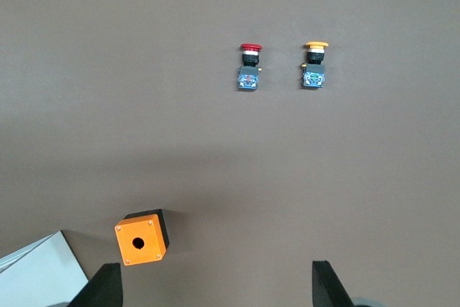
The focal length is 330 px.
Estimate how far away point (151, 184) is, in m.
0.629
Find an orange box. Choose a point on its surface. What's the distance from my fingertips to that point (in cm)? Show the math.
Where the fingertips would meet: pixel (216, 267), depth ≈ 16.4 cm
Orange box: pixel (142, 234), depth ≈ 57.8 cm
Ahead = object depth − fingertip depth = 57.8 − 16.4 = 41.4 cm
Right of the fingertips ≈ -16.1 cm
Down from the fingertips ≈ 9.1 cm
Straight-line distance = √(ahead² + right² + down²) = √(41.4² + (-16.1)² + 9.1²) = 45.3 cm
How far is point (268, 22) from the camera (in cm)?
57.6
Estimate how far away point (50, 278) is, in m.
0.565
